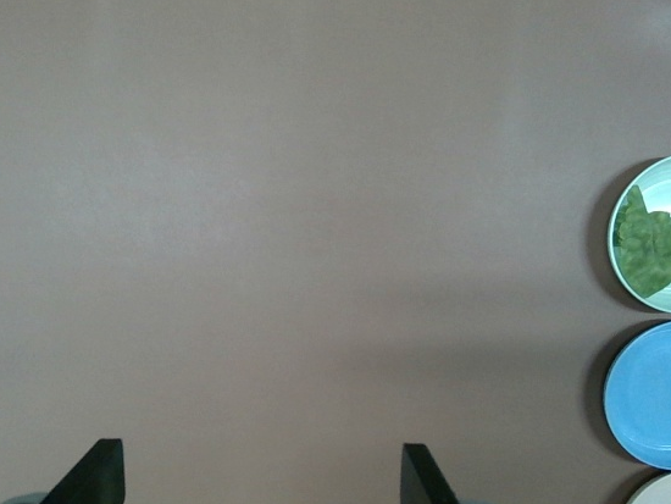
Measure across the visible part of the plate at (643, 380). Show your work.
Actual size ≈ 15.8 cm
Edge pixels: (641, 334), (641, 460)
Size in the image = 460 - 334 = 126 px
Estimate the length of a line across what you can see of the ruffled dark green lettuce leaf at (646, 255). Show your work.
Actual size ≈ 11.1 cm
Edge pixels: (646, 208), (646, 297)
Size in the image = 297 - 208 = 89 px
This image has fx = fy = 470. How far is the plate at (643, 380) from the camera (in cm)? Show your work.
Distance from the camera = focal length * actual size / size in the image = 470 * 15.8 / 126 = 58.9 cm
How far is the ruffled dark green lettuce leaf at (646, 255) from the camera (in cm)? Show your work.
Distance from the camera = focal length * actual size / size in the image = 470 * 11.1 / 89 = 58.6 cm
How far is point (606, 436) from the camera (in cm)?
61.8
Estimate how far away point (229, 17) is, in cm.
58.2
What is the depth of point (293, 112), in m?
0.59
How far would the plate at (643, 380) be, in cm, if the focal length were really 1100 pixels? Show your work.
Distance from the camera = focal length * actual size / size in the image = 1100 * 15.8 / 126 = 137.9 cm
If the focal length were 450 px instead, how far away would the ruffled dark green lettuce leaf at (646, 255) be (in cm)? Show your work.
Distance from the camera = focal length * actual size / size in the image = 450 * 11.1 / 89 = 56.1 cm
